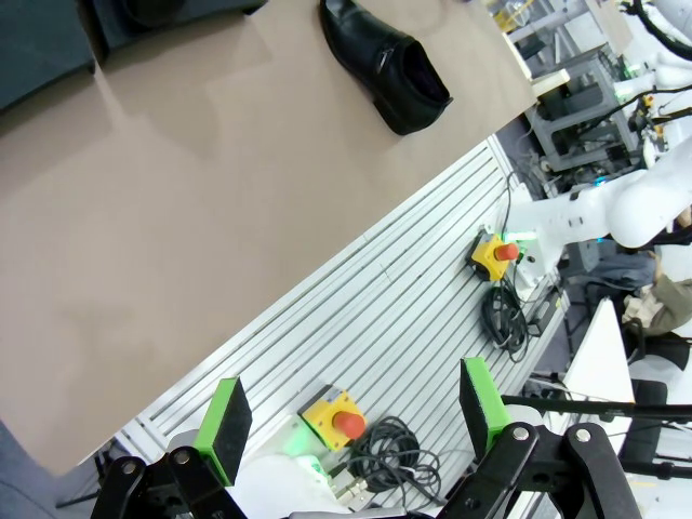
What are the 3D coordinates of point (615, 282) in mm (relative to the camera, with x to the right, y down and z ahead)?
(1776, 107, 2219)

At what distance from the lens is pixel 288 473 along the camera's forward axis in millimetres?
516

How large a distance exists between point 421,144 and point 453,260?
0.982 feet

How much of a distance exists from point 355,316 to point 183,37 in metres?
0.518

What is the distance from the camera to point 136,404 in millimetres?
361

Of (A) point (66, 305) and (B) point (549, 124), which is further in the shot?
(B) point (549, 124)

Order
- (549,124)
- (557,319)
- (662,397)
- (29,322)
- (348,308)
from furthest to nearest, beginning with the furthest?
(549,124) > (662,397) > (557,319) > (348,308) > (29,322)

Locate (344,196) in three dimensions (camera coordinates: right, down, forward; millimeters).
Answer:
(-9, -96, 528)

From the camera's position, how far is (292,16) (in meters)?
0.503

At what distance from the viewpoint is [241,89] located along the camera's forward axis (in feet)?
1.494

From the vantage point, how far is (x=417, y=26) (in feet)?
2.134

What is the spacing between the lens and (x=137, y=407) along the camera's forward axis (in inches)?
14.20

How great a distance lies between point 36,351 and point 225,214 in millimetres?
267

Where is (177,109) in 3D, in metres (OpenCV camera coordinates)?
(-0.206, -0.186, 0.410)

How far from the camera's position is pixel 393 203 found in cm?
57.2

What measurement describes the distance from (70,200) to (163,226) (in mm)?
112

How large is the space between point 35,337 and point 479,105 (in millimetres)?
822

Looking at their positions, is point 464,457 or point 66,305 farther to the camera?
point 464,457

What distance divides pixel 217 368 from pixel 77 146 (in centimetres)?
36.3

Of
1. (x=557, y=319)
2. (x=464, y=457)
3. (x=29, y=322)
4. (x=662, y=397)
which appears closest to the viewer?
(x=29, y=322)

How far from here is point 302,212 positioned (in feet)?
1.609

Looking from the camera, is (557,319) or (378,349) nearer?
(378,349)

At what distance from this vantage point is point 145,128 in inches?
15.27
